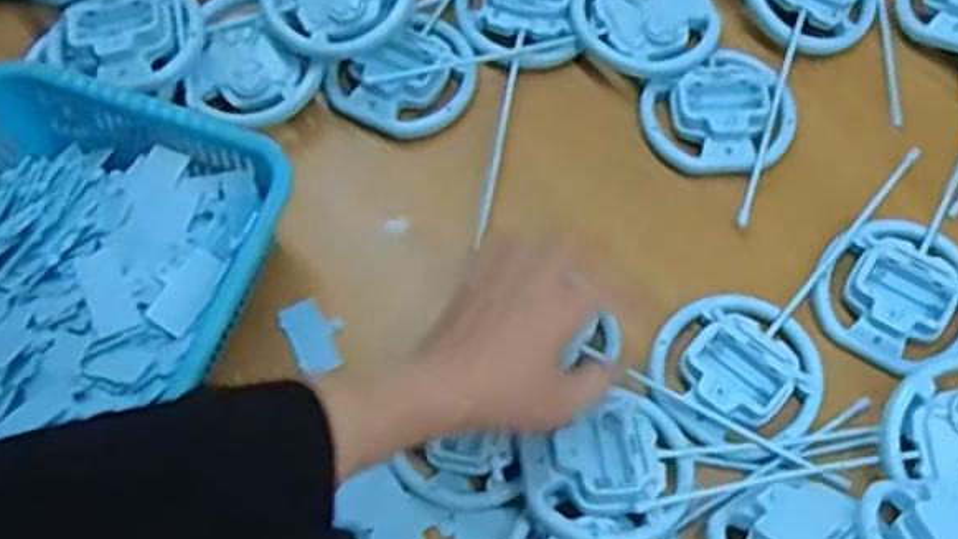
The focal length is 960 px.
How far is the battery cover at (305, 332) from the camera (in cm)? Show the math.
Endpoints: (297, 301), (329, 371)
Real size ≈ 4.9 cm
Size in the image = √((329 - 297)² + (371 - 301)²) = 77 px
Distance = focal length · real size / size in the image = 960 · 4.9 / 77 = 61.1 cm
